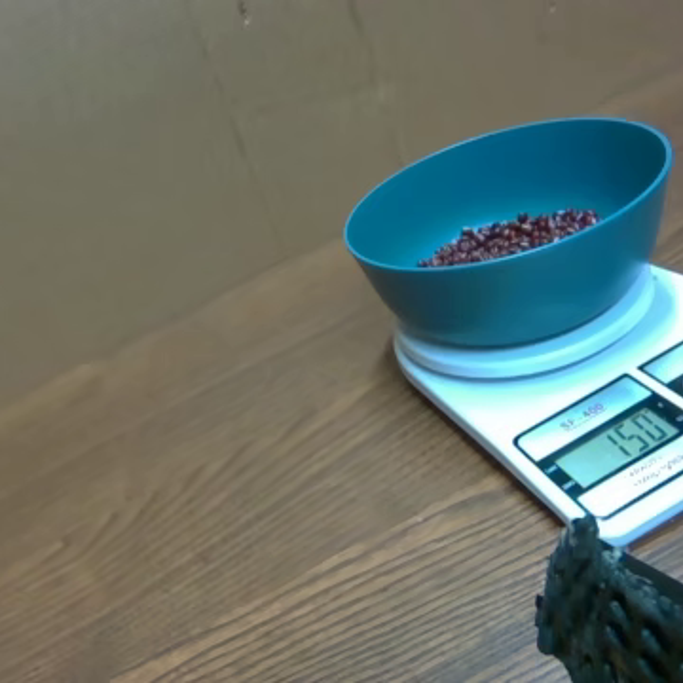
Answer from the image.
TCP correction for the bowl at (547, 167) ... right by 17.4 cm; up by 0.3 cm
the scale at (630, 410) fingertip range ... 24.5 cm
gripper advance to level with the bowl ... 31.7 cm
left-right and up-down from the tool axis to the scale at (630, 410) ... right by 16.5 cm; down by 7.6 cm
